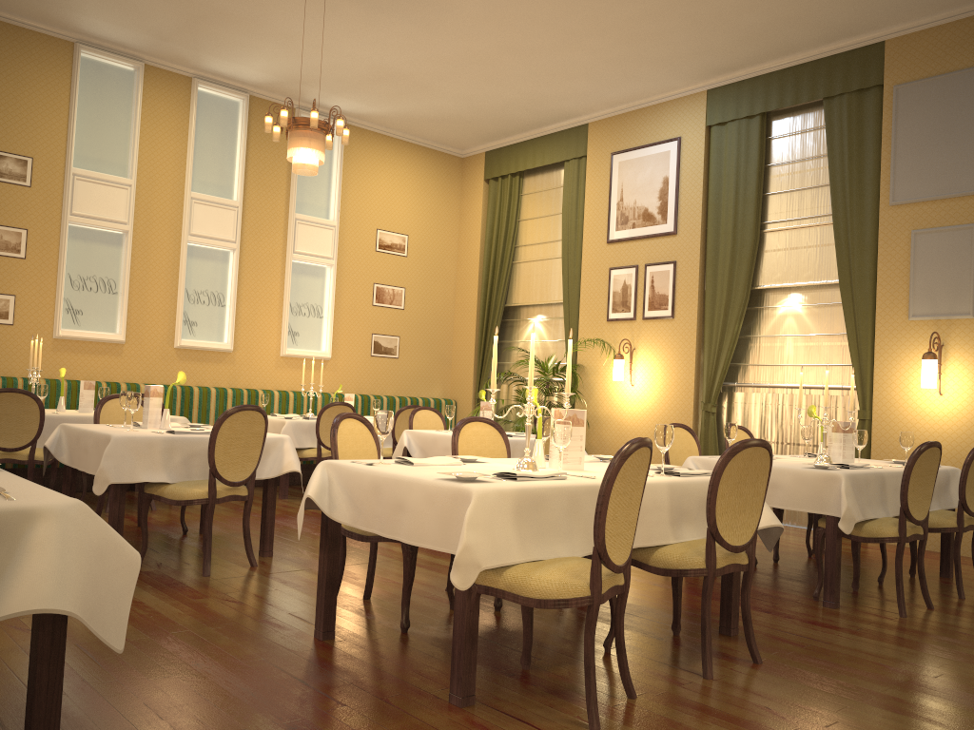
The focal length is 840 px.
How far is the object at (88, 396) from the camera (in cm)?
725.0
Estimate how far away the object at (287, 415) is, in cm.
883.3
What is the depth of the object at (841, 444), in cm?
559.2
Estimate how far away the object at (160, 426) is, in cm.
557.5
